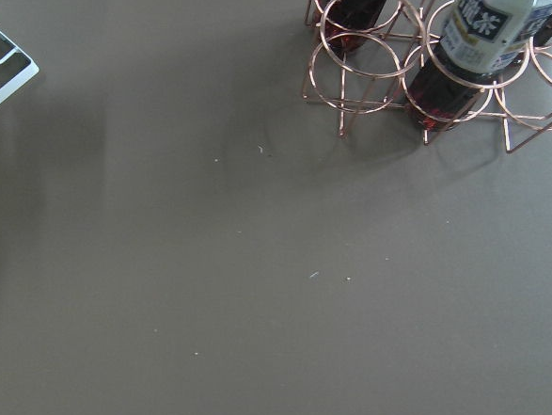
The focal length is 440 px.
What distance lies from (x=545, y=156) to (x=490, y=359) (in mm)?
221

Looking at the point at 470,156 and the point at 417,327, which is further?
the point at 470,156

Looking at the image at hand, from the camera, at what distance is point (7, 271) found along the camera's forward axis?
0.39 metres

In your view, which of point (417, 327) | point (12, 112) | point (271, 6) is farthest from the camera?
point (271, 6)

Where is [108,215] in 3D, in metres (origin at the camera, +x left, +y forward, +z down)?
(0.158, 0.413, 0.008)

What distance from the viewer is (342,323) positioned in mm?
403

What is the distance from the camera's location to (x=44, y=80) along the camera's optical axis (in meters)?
0.45

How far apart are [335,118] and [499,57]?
0.16 metres

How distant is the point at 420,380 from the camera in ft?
1.29

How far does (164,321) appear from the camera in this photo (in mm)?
391

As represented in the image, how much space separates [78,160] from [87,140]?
0.87 inches

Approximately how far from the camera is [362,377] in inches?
15.39

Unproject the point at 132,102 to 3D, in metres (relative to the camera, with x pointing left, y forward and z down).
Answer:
(0.147, 0.446, -0.107)

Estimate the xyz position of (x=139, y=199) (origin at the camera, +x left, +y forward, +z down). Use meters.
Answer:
(0.131, 0.420, -0.008)

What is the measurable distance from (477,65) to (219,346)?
31.9cm

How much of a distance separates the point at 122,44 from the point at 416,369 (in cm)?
43.6

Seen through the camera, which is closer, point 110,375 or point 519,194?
point 110,375

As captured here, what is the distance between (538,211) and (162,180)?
1.249 ft

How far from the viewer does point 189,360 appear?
0.38 m

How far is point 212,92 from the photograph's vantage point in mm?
456

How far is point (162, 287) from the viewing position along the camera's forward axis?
39.9 centimetres

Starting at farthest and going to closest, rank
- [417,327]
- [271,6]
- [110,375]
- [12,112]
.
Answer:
[271,6] → [12,112] → [417,327] → [110,375]
